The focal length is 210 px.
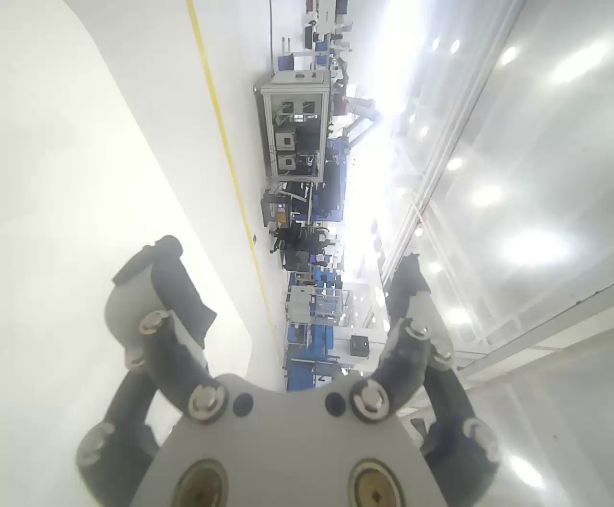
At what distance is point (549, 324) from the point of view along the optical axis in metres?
3.250

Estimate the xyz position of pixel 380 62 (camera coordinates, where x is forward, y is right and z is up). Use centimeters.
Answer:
(437.8, 173.6, 386.6)

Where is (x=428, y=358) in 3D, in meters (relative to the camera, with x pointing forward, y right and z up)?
(0.080, 0.050, -0.040)

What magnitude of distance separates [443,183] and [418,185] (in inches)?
25.89

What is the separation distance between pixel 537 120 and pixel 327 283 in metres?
4.876

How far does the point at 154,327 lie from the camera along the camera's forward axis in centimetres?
7.2

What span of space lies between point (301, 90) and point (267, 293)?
9.985 feet

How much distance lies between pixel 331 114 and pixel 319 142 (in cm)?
41.3

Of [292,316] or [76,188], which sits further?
[292,316]

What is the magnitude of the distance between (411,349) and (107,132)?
36.8 centimetres

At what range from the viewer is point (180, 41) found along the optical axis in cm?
136.6

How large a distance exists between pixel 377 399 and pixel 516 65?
5721 mm

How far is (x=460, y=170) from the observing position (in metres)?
4.583

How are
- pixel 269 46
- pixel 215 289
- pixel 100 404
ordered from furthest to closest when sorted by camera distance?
pixel 269 46 → pixel 215 289 → pixel 100 404

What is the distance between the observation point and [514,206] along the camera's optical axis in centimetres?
360.0

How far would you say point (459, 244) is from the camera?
4742 millimetres

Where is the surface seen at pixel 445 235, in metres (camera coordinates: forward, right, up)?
(5.052, 3.556, 0.374)

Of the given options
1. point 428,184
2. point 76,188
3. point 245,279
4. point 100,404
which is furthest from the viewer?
point 428,184

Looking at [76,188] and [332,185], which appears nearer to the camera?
[76,188]

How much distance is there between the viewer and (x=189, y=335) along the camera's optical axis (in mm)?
89

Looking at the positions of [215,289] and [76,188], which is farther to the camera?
[215,289]

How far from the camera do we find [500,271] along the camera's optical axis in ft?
12.951

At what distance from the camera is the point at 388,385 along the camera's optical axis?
6.6 centimetres
